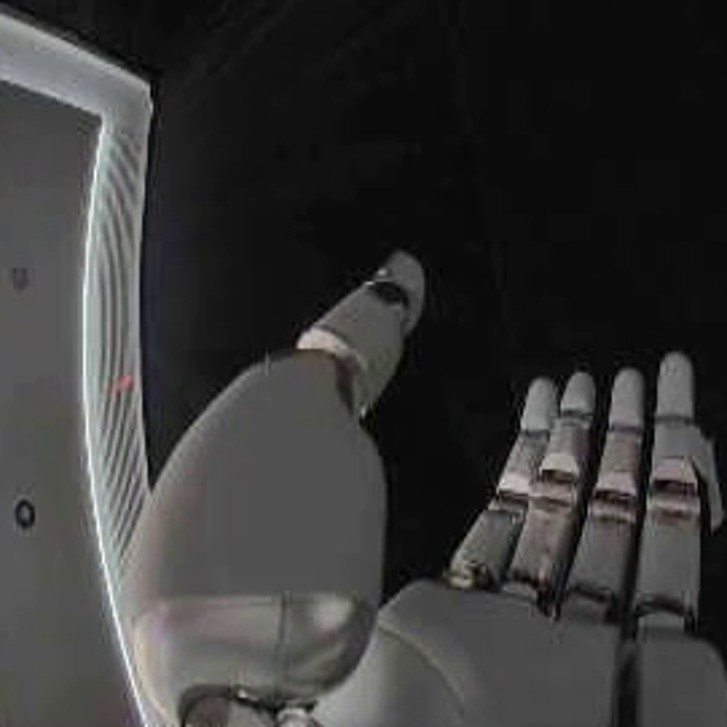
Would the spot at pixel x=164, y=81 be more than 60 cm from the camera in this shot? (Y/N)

Y.

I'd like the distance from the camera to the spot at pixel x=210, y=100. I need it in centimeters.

Around 108.0 cm.

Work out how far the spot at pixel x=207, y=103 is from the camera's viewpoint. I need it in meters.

Around 1.087 m.

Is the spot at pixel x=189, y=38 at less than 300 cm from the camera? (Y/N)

Y.

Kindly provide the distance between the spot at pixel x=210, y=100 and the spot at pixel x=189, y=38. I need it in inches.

Around 16.1 in.

